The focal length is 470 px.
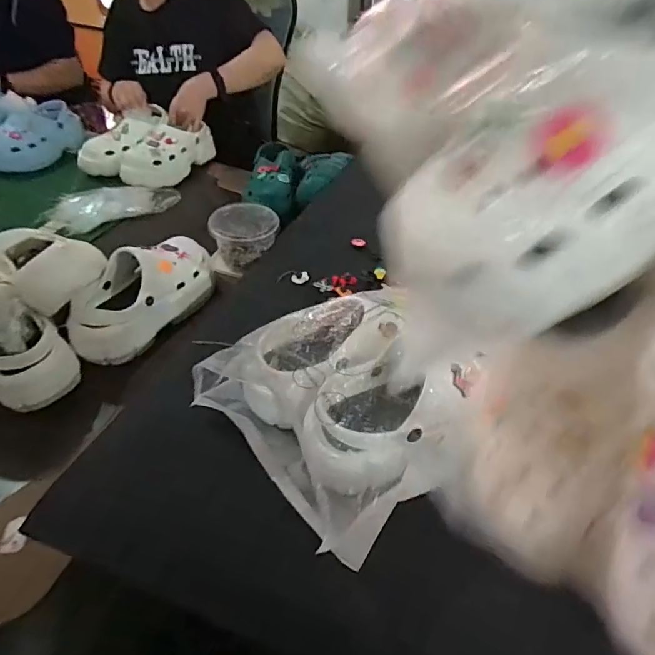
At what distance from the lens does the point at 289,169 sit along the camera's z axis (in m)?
0.997

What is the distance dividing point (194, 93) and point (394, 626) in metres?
1.144

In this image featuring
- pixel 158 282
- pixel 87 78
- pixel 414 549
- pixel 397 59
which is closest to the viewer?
pixel 397 59

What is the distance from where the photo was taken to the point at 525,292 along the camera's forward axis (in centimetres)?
22.5

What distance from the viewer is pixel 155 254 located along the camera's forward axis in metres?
0.749

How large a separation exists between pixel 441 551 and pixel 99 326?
0.563 meters

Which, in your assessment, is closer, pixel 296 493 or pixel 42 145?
pixel 296 493

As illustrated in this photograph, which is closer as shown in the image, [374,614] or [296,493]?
[296,493]

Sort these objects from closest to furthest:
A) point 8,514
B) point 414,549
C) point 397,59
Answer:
point 397,59 → point 8,514 → point 414,549

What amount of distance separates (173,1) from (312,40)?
45.87 inches

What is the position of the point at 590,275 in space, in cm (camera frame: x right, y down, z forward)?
(13.4, -2.7, 22.3)

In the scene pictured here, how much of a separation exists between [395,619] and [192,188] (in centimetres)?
95.1

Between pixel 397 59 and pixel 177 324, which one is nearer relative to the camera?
pixel 397 59

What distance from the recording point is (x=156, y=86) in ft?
4.210

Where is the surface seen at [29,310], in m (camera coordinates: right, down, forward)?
(-0.392, -0.026, 0.664)

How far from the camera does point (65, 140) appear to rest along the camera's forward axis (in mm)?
1228

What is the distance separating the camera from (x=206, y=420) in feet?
2.116

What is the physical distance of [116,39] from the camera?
1.222 metres

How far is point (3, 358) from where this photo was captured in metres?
0.630

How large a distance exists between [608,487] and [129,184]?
113.7 centimetres

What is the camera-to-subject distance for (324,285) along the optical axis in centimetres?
70.2

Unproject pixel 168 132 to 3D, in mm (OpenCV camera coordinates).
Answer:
(-361, -456, 1095)

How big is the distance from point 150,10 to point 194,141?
37.2cm
